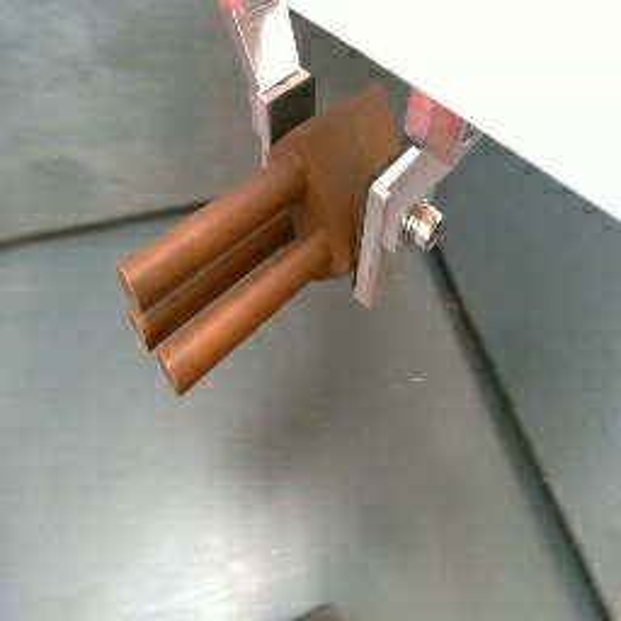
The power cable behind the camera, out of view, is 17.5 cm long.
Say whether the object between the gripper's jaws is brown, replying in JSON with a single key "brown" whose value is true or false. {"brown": true}
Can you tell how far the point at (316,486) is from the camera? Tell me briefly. Depth: 194mm.
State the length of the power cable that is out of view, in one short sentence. The power cable is 17.5 cm long.
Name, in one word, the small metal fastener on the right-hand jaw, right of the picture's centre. Bolt
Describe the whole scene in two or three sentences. Two metal gripper jaws reach in from the top of the picture around a brown object with a block-shaped base and several round prongs. Behind it are smooth, greyish surfaces that meet at dark seams. A plain white shape covers the top right corner.
